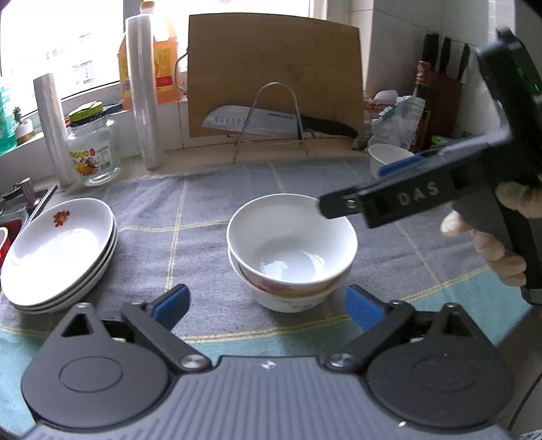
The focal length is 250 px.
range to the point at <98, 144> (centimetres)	35.1
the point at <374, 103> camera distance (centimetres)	49.7
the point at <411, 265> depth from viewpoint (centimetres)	27.2
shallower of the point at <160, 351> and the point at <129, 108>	point at <160, 351>
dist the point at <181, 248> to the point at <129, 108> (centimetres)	36.2
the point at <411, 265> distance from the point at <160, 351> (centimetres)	29.3
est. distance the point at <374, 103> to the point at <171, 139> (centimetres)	45.5
